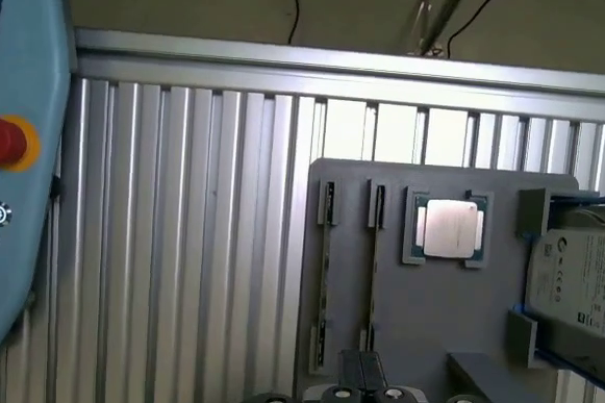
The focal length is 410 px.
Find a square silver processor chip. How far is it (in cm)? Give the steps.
Pixel: (448, 228)
Edges: (417, 226), (480, 231)
Span in pixels = √((480 - 417)² + (231 - 226)²) = 63 px
Physical span ≈ 4.7 cm
Distance = focal length × physical span / span in pixels = 410 × 4.7 / 63 = 30.6 cm
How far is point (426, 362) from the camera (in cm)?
32.2
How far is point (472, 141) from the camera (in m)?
0.32
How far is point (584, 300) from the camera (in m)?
0.25
